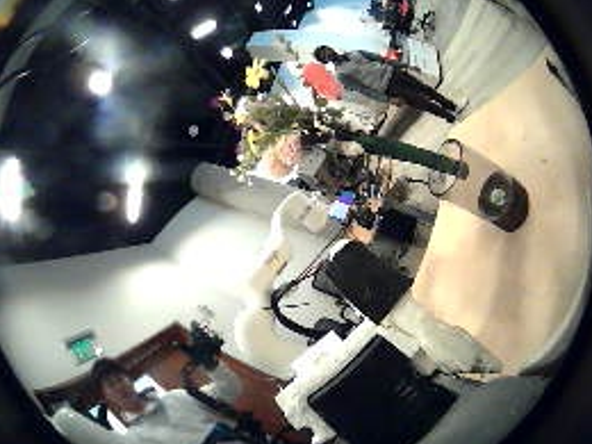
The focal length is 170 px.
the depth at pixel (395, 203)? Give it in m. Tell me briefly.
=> Maybe 1.25 m.
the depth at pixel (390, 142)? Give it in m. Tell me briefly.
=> Maybe 0.26 m.
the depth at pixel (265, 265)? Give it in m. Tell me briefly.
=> Maybe 0.46 m.
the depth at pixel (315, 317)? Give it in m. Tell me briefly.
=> Maybe 1.92 m.
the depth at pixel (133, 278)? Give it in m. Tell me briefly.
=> Maybe 1.52 m.
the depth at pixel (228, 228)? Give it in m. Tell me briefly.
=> Maybe 2.67 m.
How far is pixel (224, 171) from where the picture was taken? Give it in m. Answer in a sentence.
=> I'd say 2.68 m.
